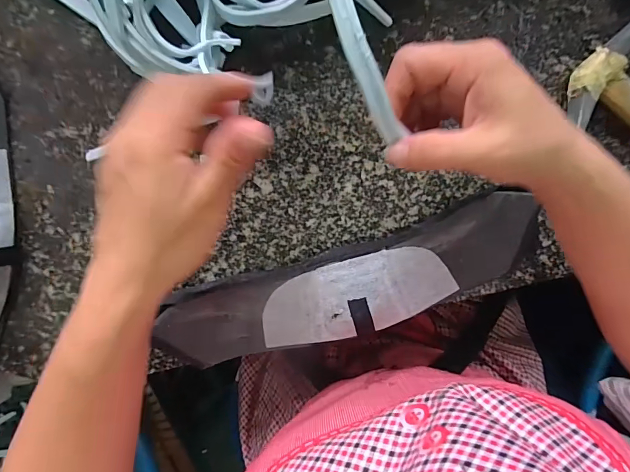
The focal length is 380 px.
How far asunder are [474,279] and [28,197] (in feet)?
1.182

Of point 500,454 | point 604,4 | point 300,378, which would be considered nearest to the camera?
point 500,454

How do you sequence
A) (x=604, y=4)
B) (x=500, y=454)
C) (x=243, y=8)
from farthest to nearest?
1. (x=604, y=4)
2. (x=243, y=8)
3. (x=500, y=454)

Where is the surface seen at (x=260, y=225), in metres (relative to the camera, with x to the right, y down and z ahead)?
(-0.044, -0.009, 0.306)

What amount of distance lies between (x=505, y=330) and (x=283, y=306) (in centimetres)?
29.4

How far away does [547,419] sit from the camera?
208mm

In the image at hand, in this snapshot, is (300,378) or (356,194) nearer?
(356,194)

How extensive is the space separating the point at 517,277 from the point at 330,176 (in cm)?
17.4

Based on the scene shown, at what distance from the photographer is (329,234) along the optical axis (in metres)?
0.308

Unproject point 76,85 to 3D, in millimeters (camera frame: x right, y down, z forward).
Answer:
(-186, -117, 297)

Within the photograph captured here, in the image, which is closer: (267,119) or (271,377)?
(267,119)

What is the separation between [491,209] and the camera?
300mm

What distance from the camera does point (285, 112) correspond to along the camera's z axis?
0.985ft

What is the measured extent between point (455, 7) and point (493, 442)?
29.9 centimetres

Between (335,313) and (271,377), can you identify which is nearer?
(335,313)

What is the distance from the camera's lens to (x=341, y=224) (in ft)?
1.009

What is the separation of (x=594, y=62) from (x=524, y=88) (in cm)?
15.5

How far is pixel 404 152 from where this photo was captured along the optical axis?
0.200 meters

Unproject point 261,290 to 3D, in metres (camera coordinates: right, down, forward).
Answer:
(-0.042, 0.043, 0.300)

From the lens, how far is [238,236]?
0.307 meters

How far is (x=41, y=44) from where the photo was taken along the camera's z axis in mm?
289

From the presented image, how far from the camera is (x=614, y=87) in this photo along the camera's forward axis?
28.6 centimetres

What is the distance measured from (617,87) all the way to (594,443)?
0.818 ft
